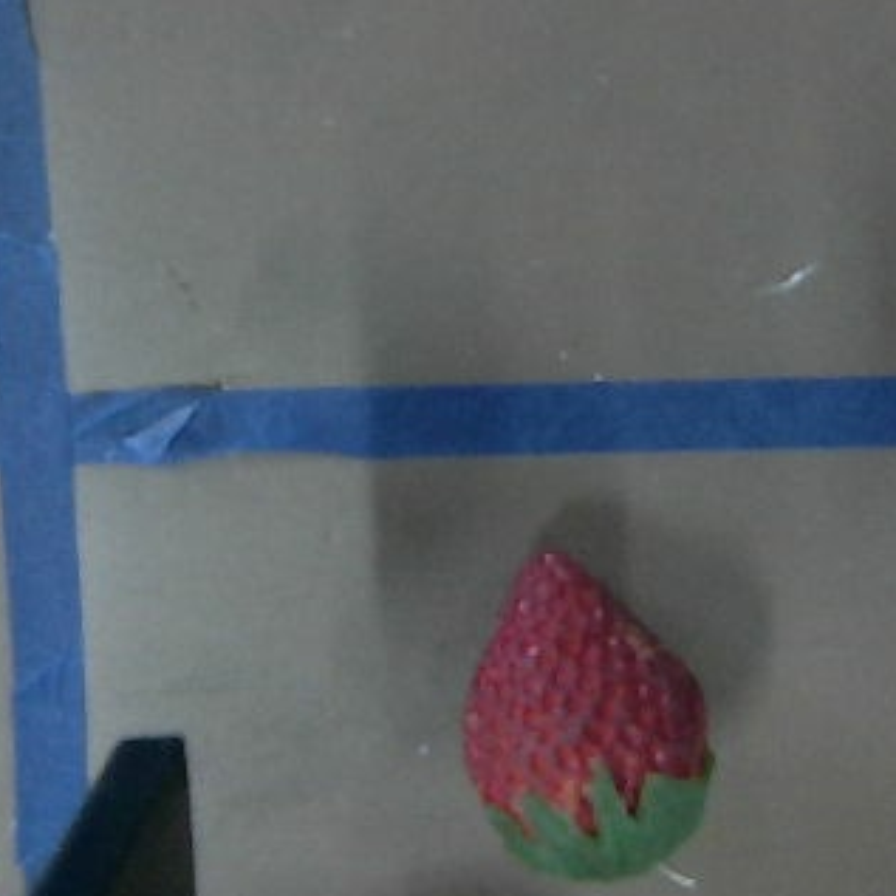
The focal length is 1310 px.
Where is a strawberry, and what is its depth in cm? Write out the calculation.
Pixel: (586, 750)
Edge pixels: (487, 650), (683, 837)
Apparent size = sqrt((683 - 487)^2 + (837 - 650)^2) = 271 px
Actual size ≈ 3.3 cm
Distance = focal length * actual size / apparent size = 1310 * 3.3 / 271 = 16.0 cm
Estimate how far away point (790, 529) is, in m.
0.181
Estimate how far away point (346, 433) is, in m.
0.178
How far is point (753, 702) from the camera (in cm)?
18.6
